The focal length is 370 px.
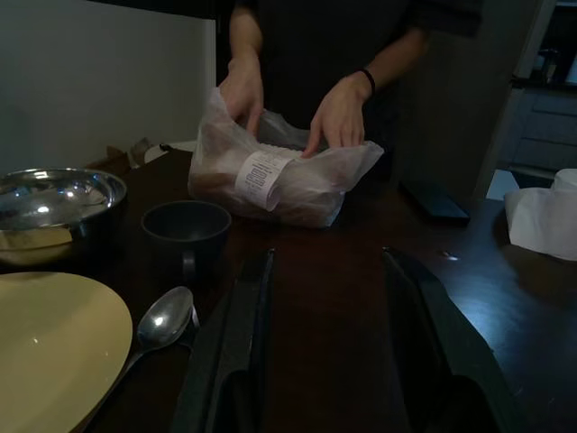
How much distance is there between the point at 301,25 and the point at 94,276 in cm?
54.2

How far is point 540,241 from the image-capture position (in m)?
0.54

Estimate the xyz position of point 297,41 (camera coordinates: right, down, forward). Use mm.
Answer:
(11, -321, 680)

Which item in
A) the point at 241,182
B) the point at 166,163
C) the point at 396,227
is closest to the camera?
the point at 241,182

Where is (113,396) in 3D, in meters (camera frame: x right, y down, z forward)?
(-0.132, 0.133, 0.269)

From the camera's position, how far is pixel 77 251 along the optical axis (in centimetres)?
37.3

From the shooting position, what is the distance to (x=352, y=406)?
0.918ft

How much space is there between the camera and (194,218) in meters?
0.44

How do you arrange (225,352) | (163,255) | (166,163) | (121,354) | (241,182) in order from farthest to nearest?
(166,163)
(241,182)
(163,255)
(121,354)
(225,352)

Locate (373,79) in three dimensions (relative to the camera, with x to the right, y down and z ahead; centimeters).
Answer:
(13.6, -22.4, 61.0)

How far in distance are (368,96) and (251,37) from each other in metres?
0.24

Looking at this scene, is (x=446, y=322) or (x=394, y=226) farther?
(x=394, y=226)

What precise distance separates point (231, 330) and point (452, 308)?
0.154 feet

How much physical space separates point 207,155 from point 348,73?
0.33m

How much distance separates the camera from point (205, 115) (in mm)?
546

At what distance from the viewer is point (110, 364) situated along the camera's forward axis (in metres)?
0.28

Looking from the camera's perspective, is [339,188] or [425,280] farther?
[339,188]

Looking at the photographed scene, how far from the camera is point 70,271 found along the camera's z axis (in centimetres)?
39.0

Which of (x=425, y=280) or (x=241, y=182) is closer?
(x=425, y=280)

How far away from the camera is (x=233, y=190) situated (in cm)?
52.6

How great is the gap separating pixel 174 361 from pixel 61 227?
17.0cm

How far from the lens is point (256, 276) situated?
0.09 m

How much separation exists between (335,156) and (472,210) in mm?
315
